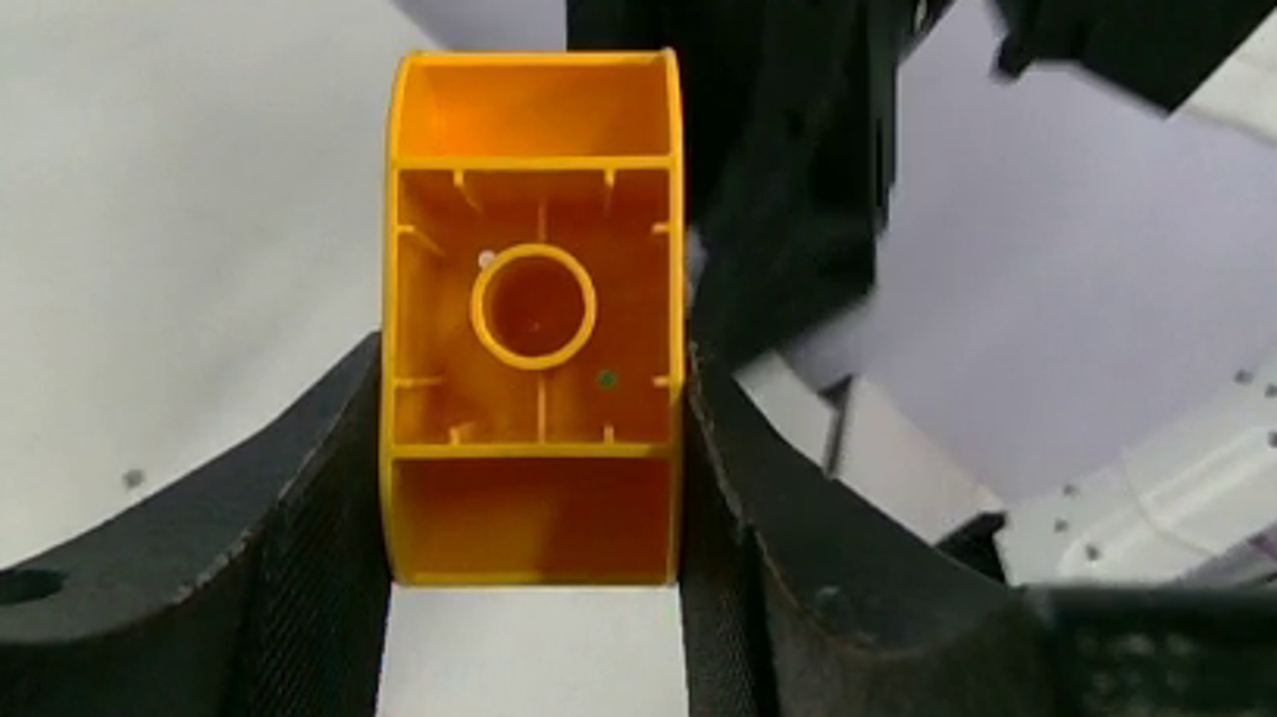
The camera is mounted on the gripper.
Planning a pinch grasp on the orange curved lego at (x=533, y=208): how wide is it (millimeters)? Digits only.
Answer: 31
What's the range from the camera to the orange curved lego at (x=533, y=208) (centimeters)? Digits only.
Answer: 13.3
